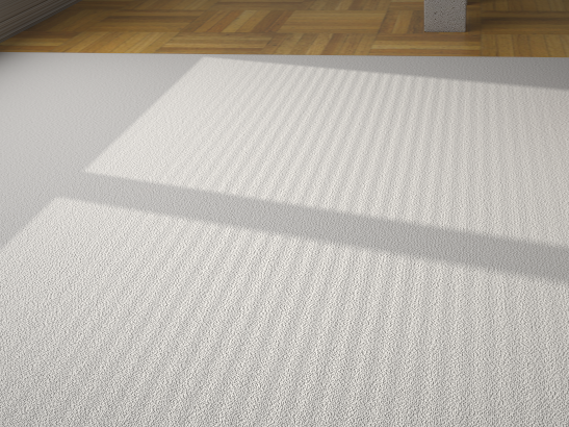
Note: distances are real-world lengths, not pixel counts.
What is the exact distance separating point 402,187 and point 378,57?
1.42 m

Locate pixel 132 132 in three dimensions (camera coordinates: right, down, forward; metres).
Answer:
(-0.53, -0.28, 3.25)

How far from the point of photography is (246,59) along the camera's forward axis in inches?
159

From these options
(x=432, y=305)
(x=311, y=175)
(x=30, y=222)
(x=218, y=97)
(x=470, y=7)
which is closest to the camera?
(x=432, y=305)

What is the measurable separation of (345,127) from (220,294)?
1152mm

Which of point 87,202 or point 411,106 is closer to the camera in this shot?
point 87,202

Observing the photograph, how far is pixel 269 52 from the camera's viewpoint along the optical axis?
4.14 metres

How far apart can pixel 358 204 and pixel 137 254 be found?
0.63 metres

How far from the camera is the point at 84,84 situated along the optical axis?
3809mm

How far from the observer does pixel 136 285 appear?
2.26m

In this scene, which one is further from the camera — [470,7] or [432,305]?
[470,7]

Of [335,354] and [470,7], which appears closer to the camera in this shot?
[335,354]

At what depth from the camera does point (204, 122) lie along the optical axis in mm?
3310

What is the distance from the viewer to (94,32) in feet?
15.2

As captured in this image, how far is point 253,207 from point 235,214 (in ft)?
0.19

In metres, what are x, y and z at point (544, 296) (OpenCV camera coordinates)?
(0.59, 0.19, 2.10)

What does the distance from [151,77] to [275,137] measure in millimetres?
952

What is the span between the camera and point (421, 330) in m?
2.01

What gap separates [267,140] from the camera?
10.2 ft

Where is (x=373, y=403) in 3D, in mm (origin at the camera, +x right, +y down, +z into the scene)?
(171, 357, 1795)

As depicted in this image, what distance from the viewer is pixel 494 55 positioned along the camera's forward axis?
3.92 m

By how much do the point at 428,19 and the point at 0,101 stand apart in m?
1.98

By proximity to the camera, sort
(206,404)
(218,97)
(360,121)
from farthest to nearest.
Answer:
1. (218,97)
2. (360,121)
3. (206,404)
